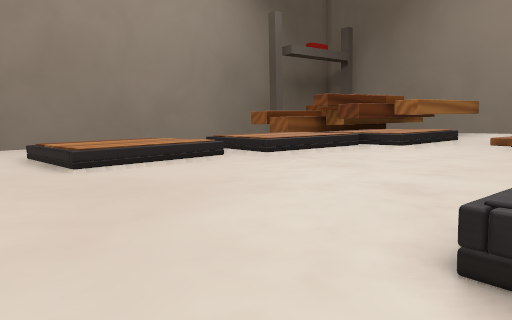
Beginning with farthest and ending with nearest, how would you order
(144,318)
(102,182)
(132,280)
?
(102,182)
(132,280)
(144,318)

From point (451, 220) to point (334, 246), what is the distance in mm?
85

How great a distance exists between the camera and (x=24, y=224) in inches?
8.73

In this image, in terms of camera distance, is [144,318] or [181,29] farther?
[181,29]

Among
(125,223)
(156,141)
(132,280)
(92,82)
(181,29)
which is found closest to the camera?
(132,280)

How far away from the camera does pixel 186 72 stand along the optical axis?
2506 millimetres

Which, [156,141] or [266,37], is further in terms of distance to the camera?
[266,37]

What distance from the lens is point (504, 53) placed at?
223.5cm

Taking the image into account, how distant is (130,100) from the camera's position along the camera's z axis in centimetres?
228.7

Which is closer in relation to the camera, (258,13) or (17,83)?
(17,83)

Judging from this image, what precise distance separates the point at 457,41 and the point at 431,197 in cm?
261.9

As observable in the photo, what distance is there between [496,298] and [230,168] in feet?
1.208

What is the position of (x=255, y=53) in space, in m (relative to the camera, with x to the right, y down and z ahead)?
(-0.004, -0.830, 2.851)

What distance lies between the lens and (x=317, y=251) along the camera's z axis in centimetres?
16.5

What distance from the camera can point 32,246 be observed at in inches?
7.11

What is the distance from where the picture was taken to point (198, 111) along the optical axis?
258.3cm

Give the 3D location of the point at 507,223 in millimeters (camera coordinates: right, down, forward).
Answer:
(83, 21, 121)

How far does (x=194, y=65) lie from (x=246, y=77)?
449mm

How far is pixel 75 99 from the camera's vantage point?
209.6cm

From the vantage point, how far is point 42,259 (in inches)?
6.40

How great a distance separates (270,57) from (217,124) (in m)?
0.609

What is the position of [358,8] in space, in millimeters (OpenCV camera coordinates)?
(848, -1254, 3029)

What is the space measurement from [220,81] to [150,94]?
546 mm
